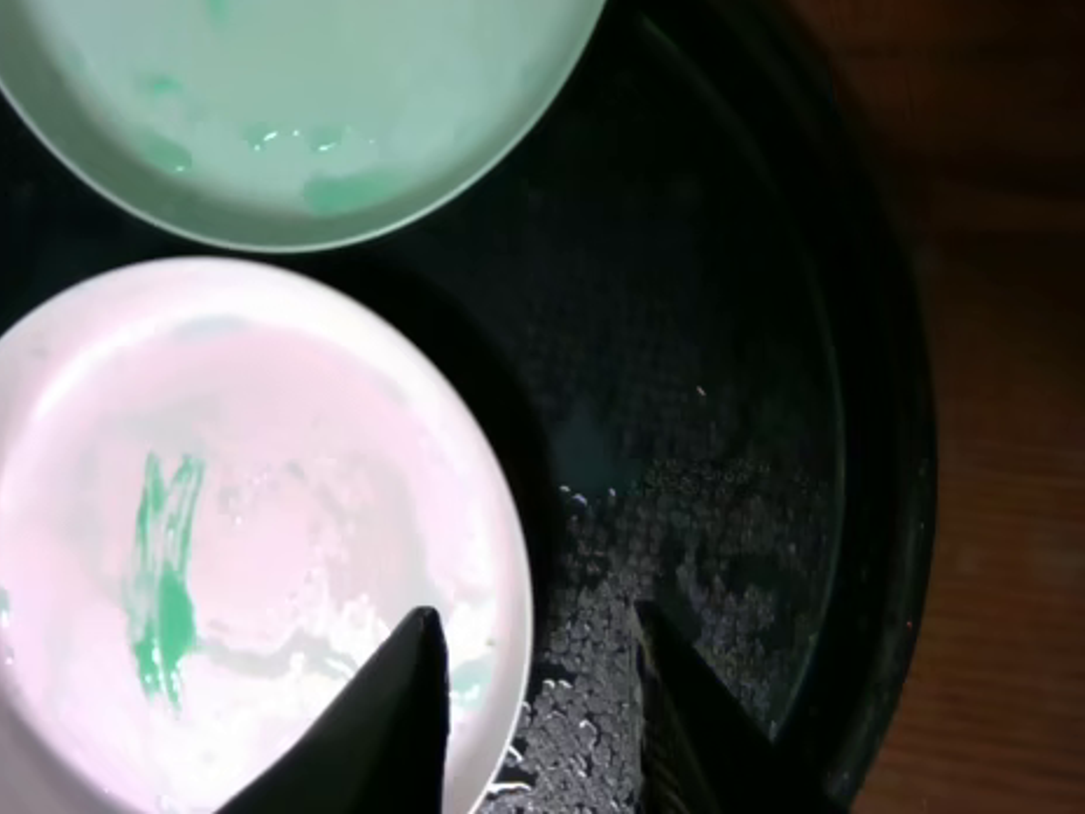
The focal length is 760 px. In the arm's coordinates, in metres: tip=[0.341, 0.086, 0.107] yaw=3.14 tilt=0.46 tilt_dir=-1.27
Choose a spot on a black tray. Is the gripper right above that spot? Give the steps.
Black tray: pixel (651, 295)
Where the gripper would land: (584, 524)
Error right in the picture ≈ 0.018 m
Error up in the picture ≈ 0.061 m
Picture right, in the arm's axes = (cos(yaw), sin(yaw)) = (cos(3.14), sin(3.14)) = (-1.000, 0.002)
Picture up, in the arm's axes = (-sin(yaw), cos(yaw)) = (-0.002, -1.000)
Move = error right * picture right + error up * picture up = 0.018 * (-1.000, 0.002) + 0.061 * (-0.002, -1.000) = (-0.018, -0.061) m
Target = tip + move = (0.341, 0.086) + (-0.018, -0.061) = (0.323, 0.025) m
Length of the move = sqrt((-0.018)^2 + (-0.061)^2) = 0.064 m
Lined up (within 0.02 m)? 0.064 >= 0.02, so no
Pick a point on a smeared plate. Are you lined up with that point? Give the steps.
Smeared plate: pixel (213, 487)
Where the gripper would land: (584, 524)
Error right in the picture ≈ -0.109 m
Error up in the picture ≈ 0.008 m
Picture right, in the arm's axes = (cos(yaw), sin(yaw)) = (cos(3.14), sin(3.14)) = (-1.000, 0.002)
Picture up, in the arm's axes = (-sin(yaw), cos(yaw)) = (-0.002, -1.000)
Move = error right * picture right + error up * picture up = -0.109 * (-1.000, 0.002) + 0.008 * (-0.002, -1.000) = (0.109, -0.008) m
Target = tip + move = (0.341, 0.086) + (0.109, -0.008) = (0.450, 0.078) m
Length of the move = sqrt(0.109^2 + (-0.008)^2) = 0.109 m
Lined up (within 0.02 m)? 0.109 >= 0.02, so no
